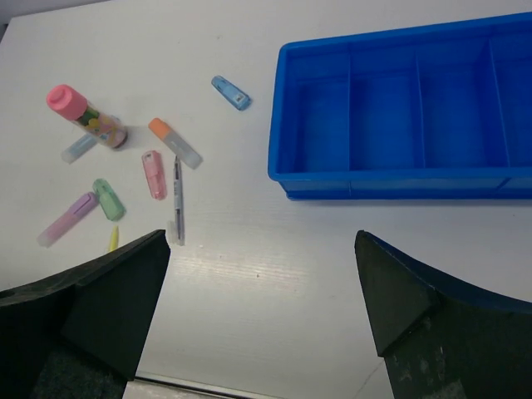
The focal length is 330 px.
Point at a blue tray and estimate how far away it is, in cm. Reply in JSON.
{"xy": [414, 112], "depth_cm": 42.4}
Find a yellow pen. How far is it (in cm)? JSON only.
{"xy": [113, 238], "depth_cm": 50.3}
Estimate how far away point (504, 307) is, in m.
0.065
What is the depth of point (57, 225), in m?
0.528
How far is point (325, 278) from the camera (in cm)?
40.7
